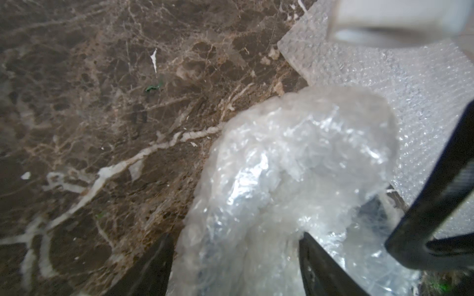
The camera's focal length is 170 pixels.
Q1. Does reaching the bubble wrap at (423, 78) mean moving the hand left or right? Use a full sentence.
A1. Horizontally, the bubble wrap at (423, 78) is offset from the gripper to the right.

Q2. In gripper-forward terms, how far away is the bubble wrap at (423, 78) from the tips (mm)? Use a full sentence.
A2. The gripper's remaining advance to be level with the bubble wrap at (423, 78) is 191 mm.

